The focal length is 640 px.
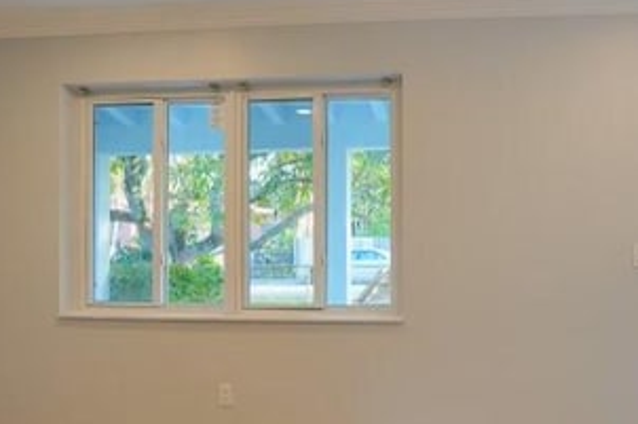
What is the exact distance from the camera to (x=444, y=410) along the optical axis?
3323 millimetres

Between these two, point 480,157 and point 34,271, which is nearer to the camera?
point 480,157

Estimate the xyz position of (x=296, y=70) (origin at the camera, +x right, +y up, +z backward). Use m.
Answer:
(-0.09, 0.77, -3.65)

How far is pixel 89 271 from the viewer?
4.10 metres

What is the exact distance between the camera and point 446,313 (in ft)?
11.0

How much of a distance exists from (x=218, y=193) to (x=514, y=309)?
6.00 ft

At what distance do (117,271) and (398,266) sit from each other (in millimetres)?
1725

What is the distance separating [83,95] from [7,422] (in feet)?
6.39

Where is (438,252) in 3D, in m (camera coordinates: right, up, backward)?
(0.65, -0.21, -3.36)

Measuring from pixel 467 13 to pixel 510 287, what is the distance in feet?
4.81

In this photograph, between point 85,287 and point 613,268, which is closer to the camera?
point 613,268

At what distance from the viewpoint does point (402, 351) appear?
341 cm

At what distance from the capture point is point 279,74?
3.68 metres

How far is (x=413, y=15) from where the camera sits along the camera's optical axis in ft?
11.3

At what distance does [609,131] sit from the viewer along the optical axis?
10.4ft

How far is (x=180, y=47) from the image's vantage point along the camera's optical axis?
12.6 ft

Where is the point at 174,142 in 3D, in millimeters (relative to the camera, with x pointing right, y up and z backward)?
(-817, 406, -4036)

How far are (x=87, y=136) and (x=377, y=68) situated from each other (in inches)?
71.0

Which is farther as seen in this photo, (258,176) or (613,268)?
(258,176)

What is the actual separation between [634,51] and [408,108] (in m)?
1.22

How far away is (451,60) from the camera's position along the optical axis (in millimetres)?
3395
